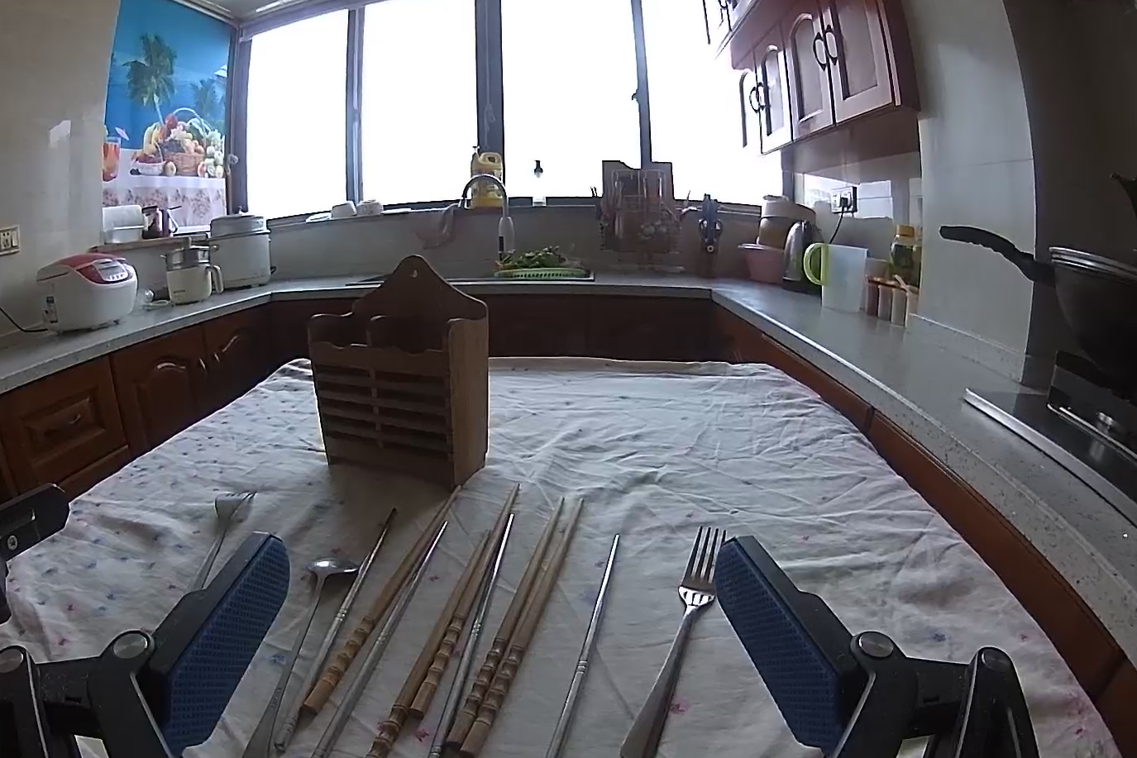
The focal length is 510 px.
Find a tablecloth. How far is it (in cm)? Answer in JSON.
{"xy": [697, 433], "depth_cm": 50.4}
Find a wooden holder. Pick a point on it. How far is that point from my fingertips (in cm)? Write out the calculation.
Where the fingertips would meet: at (504, 529), depth: about 12.9 cm
Wooden holder: at (401, 371), depth: about 39.7 cm
Ahead = object depth - fingertip depth = 39.7 - 12.9 = 26.8 cm
Right of the fingertips: about -7.9 cm
Down from the fingertips: about -5.0 cm
Straight-line distance = sqrt(ahead^2 + right^2 + down^2) = sqrt(26.8^2 + (-7.9)^2 + (-5.0)^2) = 28.4 cm
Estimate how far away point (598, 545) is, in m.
0.330
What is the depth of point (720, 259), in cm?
170.2
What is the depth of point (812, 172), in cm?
162.0
